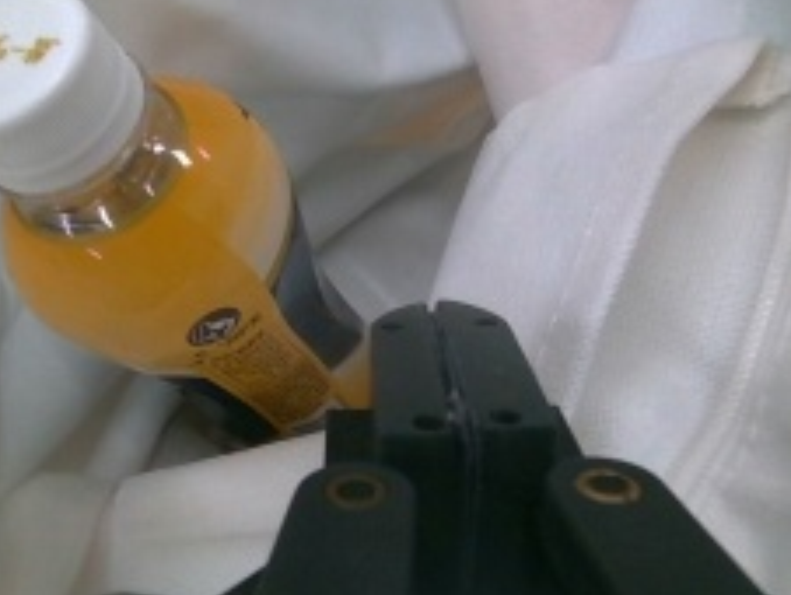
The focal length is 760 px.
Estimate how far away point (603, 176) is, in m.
0.121
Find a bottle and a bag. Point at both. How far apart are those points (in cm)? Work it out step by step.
Bottle: at (162, 271), depth ~ 13.6 cm
Bag: at (708, 155), depth ~ 11.4 cm
Gap in the image plane ~ 8.9 cm
Depth gap = 13.6 - 11.4 = 2.2 cm
Distance = sqrt(gap in the image plane**2 + depth gap**2) = sqrt(8.9**2 + 2.2**2) = 9.2 cm
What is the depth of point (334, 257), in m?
0.272
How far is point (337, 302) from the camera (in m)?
0.210
